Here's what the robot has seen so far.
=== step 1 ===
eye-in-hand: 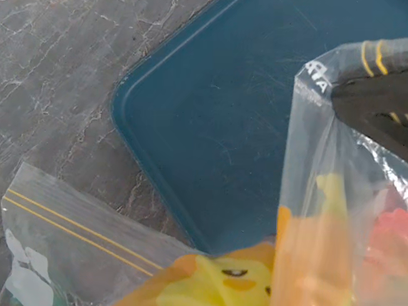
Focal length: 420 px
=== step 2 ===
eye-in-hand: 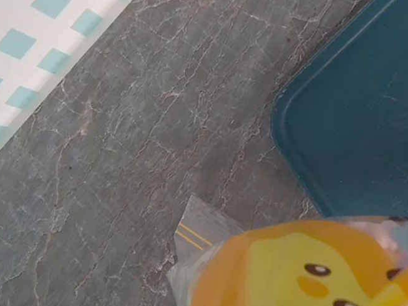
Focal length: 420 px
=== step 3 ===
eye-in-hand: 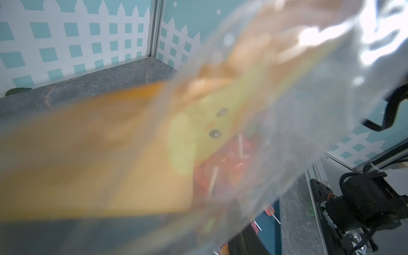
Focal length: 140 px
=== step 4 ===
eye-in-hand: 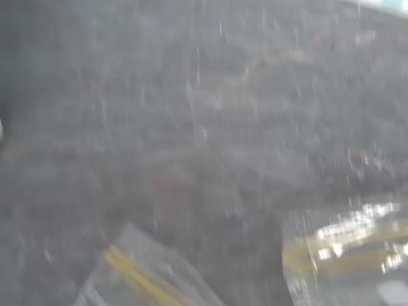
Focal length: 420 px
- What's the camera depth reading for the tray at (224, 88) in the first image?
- Approx. 0.37 m
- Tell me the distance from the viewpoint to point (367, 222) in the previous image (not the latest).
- Approx. 0.29 m
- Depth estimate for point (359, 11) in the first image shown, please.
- Approx. 0.36 m
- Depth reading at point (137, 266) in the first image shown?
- Approx. 0.29 m
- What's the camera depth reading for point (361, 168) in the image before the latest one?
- Approx. 0.58 m
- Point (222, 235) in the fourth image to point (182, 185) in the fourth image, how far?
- Approx. 0.05 m
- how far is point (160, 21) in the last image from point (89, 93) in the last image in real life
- Approx. 0.12 m
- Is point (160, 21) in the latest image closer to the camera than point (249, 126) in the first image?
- No
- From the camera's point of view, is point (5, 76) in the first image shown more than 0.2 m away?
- Yes
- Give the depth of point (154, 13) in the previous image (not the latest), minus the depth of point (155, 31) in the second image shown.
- 0.13 m
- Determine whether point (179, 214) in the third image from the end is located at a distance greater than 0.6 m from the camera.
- No
